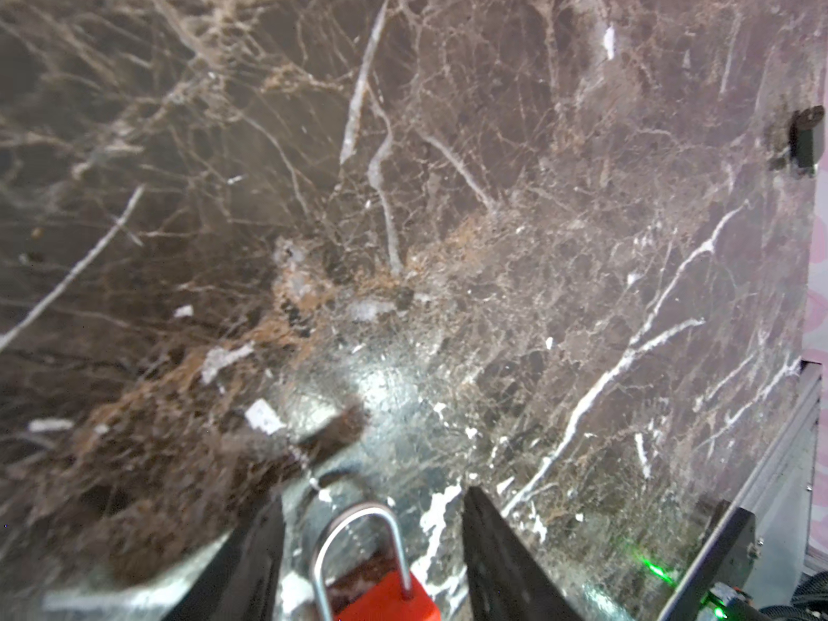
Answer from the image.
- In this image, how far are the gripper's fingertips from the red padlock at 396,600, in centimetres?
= 4.8
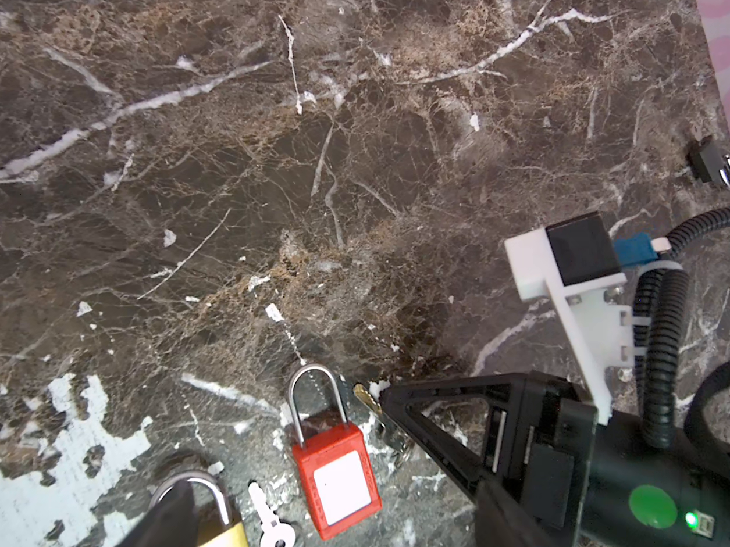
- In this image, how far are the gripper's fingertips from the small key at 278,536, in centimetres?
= 15.7
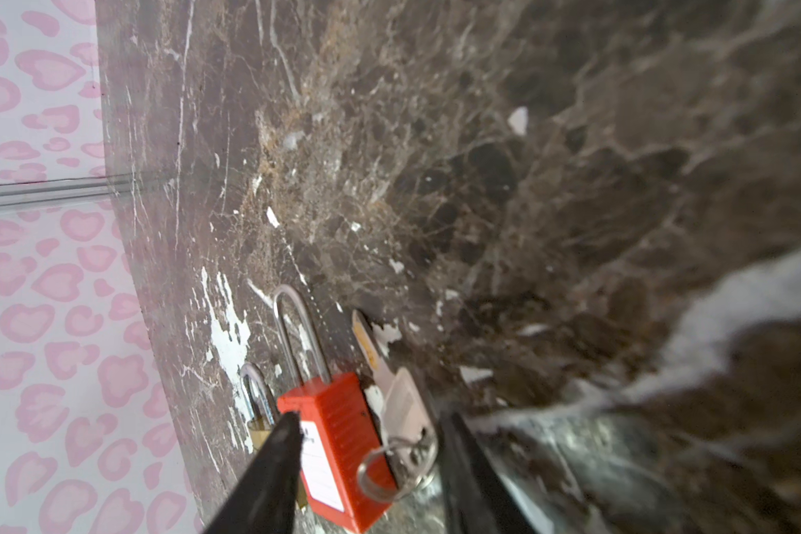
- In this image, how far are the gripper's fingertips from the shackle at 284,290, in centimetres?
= 6.5
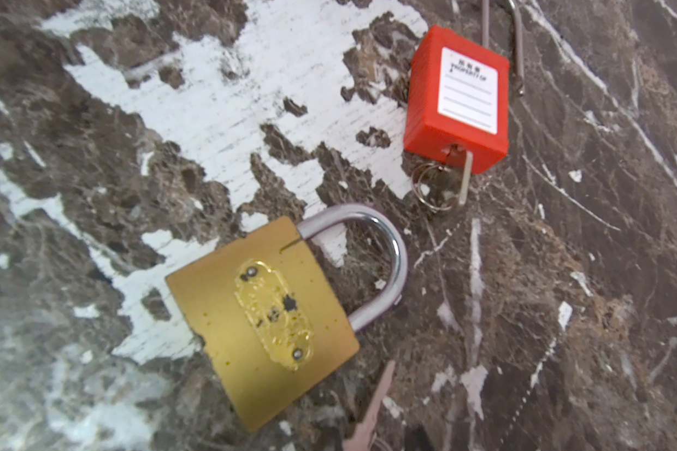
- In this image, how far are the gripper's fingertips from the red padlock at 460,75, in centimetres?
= 12.9
